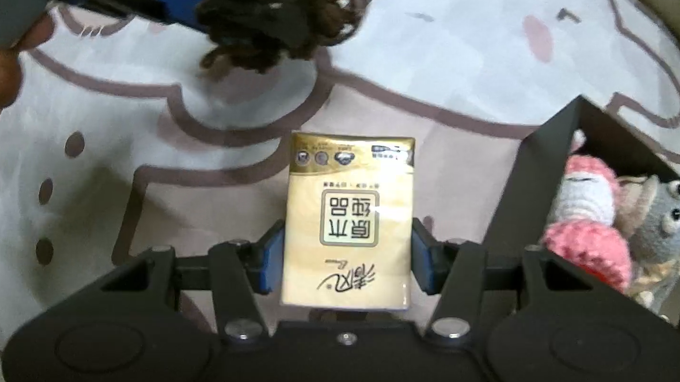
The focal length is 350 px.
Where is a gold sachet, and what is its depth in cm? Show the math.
Pixel: (351, 186)
Opposite edges: (345, 309), (352, 136)
Span in pixels = √((352 − 345)² + (309 − 136)²) = 173 px
True span ≈ 6.0 cm
Distance = focal length × true span ÷ span in pixels = 350 × 6.0 ÷ 173 = 12.1 cm
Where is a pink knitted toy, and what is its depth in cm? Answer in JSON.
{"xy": [589, 190], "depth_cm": 16.1}
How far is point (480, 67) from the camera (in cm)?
25.6
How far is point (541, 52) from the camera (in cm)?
26.8
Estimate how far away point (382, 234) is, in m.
0.116
